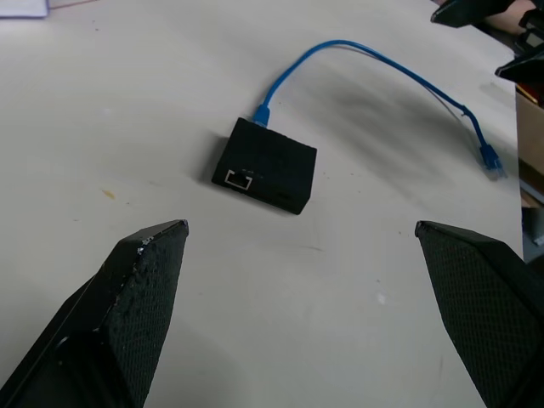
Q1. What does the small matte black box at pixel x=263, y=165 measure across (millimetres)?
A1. ~53 mm

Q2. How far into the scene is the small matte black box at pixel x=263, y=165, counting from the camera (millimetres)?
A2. ~190 mm

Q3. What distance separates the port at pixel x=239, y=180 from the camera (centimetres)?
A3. ~18.6 cm

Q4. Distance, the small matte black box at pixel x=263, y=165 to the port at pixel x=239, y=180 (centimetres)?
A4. ~1.7 cm

